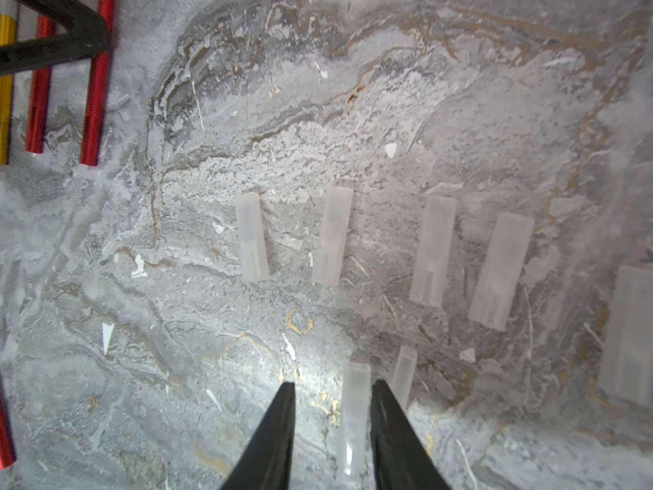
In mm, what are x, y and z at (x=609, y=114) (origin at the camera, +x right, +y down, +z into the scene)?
(104, -44, 96)

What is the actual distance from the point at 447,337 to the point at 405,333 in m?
0.018

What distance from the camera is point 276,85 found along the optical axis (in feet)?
0.455

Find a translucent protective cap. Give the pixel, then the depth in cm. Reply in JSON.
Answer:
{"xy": [356, 408], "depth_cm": 12.9}

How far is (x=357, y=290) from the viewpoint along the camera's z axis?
128mm

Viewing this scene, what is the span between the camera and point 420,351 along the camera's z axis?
0.390ft

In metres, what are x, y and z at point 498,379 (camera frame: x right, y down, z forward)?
(0.070, 0.051, 0.109)

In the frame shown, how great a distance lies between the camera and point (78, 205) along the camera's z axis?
18.7 cm

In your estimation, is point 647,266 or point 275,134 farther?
point 275,134

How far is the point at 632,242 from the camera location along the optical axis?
0.310 feet

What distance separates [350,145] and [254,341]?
0.343 feet

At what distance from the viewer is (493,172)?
10.8cm

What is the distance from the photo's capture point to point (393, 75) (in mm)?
120

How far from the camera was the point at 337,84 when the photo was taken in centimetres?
12.8

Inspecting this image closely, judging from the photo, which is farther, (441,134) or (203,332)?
(203,332)

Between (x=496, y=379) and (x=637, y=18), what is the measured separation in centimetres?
13.4

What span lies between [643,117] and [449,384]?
117mm

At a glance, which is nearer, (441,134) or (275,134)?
(441,134)
